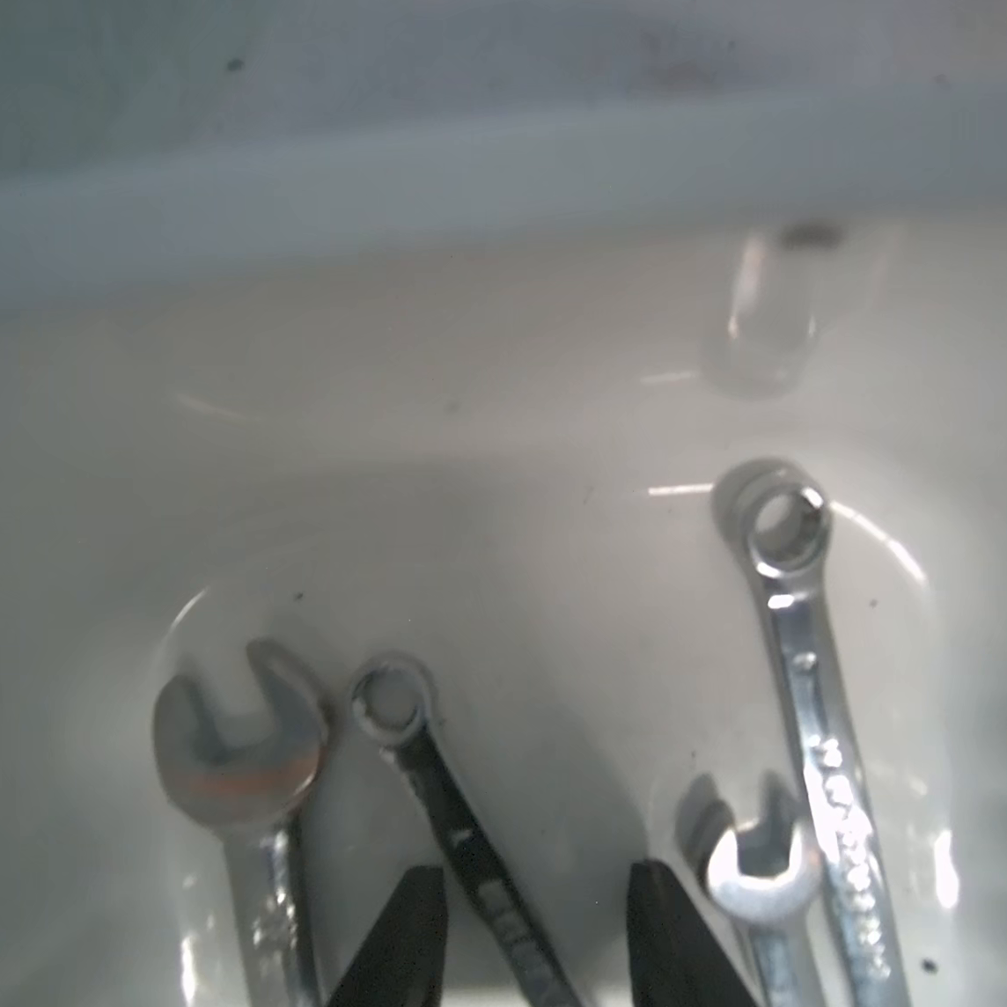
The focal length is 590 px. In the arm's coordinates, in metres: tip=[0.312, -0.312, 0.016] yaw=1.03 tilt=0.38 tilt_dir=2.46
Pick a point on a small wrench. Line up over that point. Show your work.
Small wrench: pixel (756, 873)
Spot straight below the gripper: (538, 869)
Offset right in the image: about 0.035 m
Offset up in the image: about -0.001 m
Image right, in the arm's axes = (cos(yaw), sin(yaw)) = (cos(1.03), sin(1.03)) = (0.515, 0.857)
Image up, in the arm's axes = (-sin(yaw), cos(yaw)) = (-0.857, 0.515)
Move = offset right * image right + offset up * image up = 0.035 * (0.515, 0.857) + (-0.001) * (-0.857, 0.515) = (0.019, 0.029) m
New position = tip + move = (0.312, -0.312) + (0.019, 0.029) = (0.331, -0.283) m
Distance to move = sqrt(0.019^2 + 0.029^2) = 0.035 m
Already lined up (within 0.02 m)? 0.035 >= 0.02, so no
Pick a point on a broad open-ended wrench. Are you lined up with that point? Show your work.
Broad open-ended wrench: pixel (236, 748)
Spot straight below the gripper: (538, 869)
Offset right in the image: about -0.046 m
Offset up in the image: about 0.020 m
Image right, in the arm's axes = (cos(yaw), sin(yaw)) = (cos(1.03), sin(1.03)) = (0.515, 0.857)
Image up, in the arm's axes = (-sin(yaw), cos(yaw)) = (-0.857, 0.515)
Move = offset right * image right + offset up * image up = -0.046 * (0.515, 0.857) + 0.020 * (-0.857, 0.515) = (-0.041, -0.029) m
New position = tip + move = (0.312, -0.312) + (-0.041, -0.029) = (0.271, -0.341) m
Distance to move = sqrt((-0.041)^2 + (-0.029)^2) = 0.050 m
Lined up (within 0.02 m)? 0.050 >= 0.02, so no
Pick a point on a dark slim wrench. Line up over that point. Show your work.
Dark slim wrench: pixel (443, 822)
Spot straight below the gripper: (538, 869)
Offset right in the image: about -0.015 m
Offset up in the image: about 0.008 m
Image right, in the arm's axes = (cos(yaw), sin(yaw)) = (cos(1.03), sin(1.03)) = (0.515, 0.857)
Image up, in the arm's axes = (-sin(yaw), cos(yaw)) = (-0.857, 0.515)
Move = offset right * image right + offset up * image up = -0.015 * (0.515, 0.857) + 0.008 * (-0.857, 0.515) = (-0.015, -0.009) m
New position = tip + move = (0.312, -0.312) + (-0.015, -0.009) = (0.297, -0.321) m
Distance to move = sqrt((-0.015)^2 + (-0.009)^2) = 0.017 m
Already lined up (within 0.02 m)? 0.017 < 0.02, so yes
